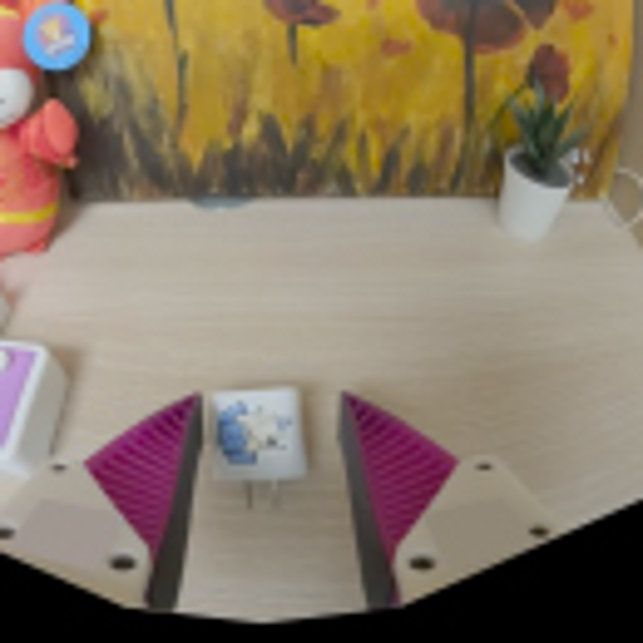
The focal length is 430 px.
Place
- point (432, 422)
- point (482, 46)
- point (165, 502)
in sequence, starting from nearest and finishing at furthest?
point (165, 502)
point (432, 422)
point (482, 46)

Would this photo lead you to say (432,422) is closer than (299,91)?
Yes

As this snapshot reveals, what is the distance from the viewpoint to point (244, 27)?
241 mm

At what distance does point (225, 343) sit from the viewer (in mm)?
257

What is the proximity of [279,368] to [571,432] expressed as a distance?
18.1 cm

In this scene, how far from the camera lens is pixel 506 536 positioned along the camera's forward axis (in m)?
0.079

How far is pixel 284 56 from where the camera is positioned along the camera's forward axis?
0.844 ft

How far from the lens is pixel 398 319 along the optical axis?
0.271 metres

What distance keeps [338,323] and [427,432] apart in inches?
3.45

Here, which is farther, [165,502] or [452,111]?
[452,111]

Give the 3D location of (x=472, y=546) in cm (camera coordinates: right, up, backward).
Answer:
(3.3, -5.0, -7.8)

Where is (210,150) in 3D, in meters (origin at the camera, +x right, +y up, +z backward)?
(-0.084, 0.129, -0.303)

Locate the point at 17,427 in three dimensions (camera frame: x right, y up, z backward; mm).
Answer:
(-150, -64, -177)

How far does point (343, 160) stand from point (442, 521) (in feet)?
0.927

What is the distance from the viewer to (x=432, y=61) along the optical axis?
26.1 centimetres

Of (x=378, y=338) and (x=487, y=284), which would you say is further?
(x=487, y=284)

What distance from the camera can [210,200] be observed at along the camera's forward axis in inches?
13.09

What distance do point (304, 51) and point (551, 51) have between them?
0.643 ft

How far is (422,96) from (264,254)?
165 millimetres

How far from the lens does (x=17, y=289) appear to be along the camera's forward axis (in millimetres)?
275

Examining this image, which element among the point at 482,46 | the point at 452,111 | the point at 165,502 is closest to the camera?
the point at 165,502

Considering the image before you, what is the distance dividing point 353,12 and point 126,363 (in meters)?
0.275

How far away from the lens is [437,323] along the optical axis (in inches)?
10.54
